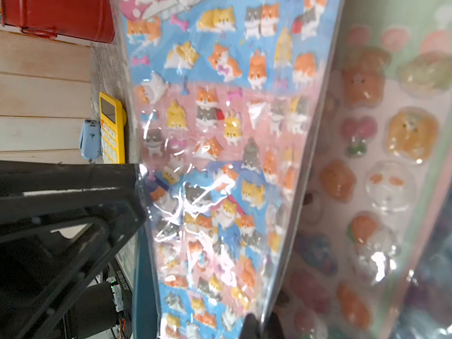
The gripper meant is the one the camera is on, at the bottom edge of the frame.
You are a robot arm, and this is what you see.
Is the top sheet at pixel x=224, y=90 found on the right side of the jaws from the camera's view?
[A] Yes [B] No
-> B
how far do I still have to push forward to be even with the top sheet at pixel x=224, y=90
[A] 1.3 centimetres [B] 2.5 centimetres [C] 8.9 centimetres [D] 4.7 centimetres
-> D
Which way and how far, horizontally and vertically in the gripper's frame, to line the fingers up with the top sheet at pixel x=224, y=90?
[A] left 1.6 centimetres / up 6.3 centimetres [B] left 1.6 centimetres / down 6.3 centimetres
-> A
